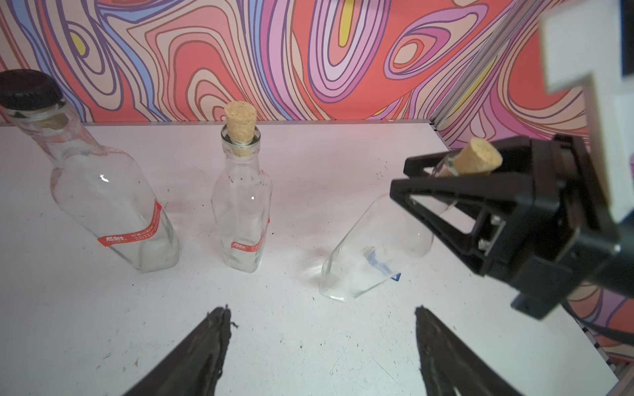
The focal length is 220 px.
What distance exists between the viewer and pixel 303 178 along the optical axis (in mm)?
505

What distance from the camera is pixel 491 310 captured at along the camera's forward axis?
446 millimetres

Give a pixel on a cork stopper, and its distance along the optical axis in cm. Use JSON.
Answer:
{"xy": [477, 157], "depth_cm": 13.8}

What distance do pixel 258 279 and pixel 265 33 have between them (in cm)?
44.5

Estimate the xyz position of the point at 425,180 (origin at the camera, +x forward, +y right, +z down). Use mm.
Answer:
(158, 76, -9)

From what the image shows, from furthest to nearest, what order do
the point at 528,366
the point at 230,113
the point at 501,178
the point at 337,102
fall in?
1. the point at 337,102
2. the point at 528,366
3. the point at 230,113
4. the point at 501,178

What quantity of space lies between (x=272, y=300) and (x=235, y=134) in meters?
0.279

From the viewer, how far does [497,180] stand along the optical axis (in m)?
0.126

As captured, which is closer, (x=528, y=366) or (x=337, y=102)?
(x=528, y=366)

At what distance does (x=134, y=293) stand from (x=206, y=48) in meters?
0.419

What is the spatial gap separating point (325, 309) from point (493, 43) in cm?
79.5

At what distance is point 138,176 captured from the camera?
223mm

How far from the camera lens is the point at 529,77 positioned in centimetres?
57.4

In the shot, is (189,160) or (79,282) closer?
(79,282)

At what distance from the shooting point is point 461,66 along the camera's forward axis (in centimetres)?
67.4

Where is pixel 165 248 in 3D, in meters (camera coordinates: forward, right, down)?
(0.305, -0.210, 0.070)

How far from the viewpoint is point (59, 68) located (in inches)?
15.02

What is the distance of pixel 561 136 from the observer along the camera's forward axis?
0.492ft

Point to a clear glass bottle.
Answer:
[377, 246]

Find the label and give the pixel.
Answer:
(397, 276)
